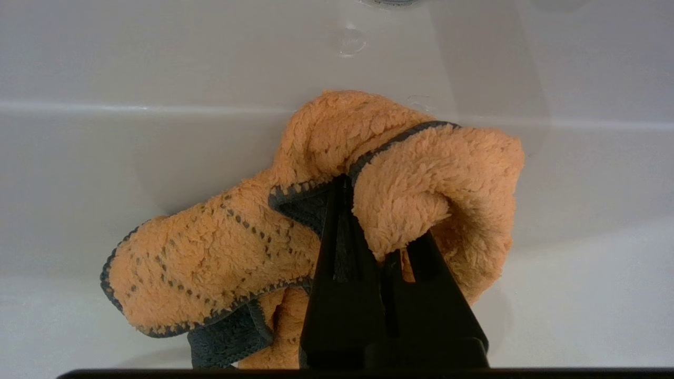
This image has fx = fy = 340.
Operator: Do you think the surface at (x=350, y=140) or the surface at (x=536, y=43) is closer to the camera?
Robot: The surface at (x=350, y=140) is nearer.
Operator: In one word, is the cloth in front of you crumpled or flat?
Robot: Crumpled
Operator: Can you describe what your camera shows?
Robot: A fluffy orange cloth with dark edging lies bunched up on a glossy white surface, with my black gripper fingers at it.
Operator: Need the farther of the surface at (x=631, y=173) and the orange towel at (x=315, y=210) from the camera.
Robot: That would be the surface at (x=631, y=173).
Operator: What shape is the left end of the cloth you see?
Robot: Rounded, like a blunt tongue
